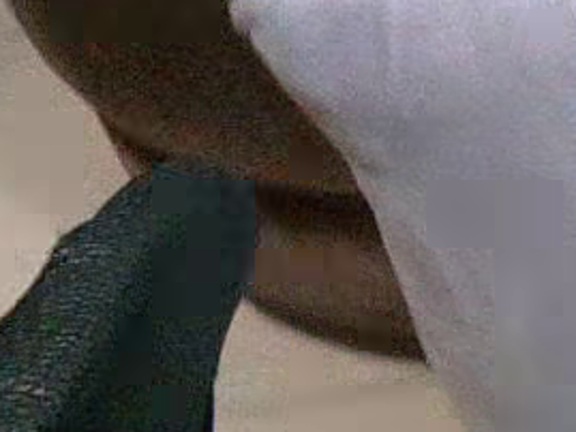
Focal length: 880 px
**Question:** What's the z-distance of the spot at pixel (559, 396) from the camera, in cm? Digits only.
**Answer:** 30.2

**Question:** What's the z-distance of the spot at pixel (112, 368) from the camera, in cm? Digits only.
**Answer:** 6.9

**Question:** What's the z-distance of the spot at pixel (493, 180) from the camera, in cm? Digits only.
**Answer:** 28.4

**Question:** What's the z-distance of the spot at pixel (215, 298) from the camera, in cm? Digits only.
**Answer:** 8.9

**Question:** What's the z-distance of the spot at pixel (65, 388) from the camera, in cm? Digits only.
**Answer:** 6.6

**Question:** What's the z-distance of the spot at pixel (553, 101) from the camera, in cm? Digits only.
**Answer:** 26.0

